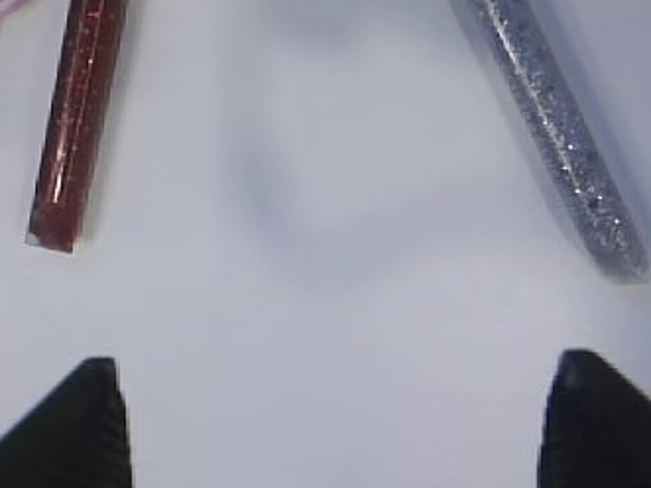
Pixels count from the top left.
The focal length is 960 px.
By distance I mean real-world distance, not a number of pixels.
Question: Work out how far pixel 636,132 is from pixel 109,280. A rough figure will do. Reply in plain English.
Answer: The straight-line distance between pixel 636,132 and pixel 109,280 is 0.16 metres.

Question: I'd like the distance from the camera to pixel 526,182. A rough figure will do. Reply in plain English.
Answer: The distance from the camera to pixel 526,182 is 0.27 metres.

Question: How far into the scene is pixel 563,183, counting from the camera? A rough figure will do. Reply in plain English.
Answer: The distance between the lens and pixel 563,183 is 0.26 metres.

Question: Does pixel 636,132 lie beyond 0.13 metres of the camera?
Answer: yes

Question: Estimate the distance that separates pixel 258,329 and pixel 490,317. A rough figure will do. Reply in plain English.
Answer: Going straight from pixel 258,329 to pixel 490,317 covers 0.07 metres.

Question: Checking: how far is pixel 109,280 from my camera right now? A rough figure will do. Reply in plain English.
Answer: The picture puts pixel 109,280 at a depth of 0.30 metres.

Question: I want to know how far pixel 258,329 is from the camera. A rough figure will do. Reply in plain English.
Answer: The z-distance from the camera to pixel 258,329 is 0.29 metres.

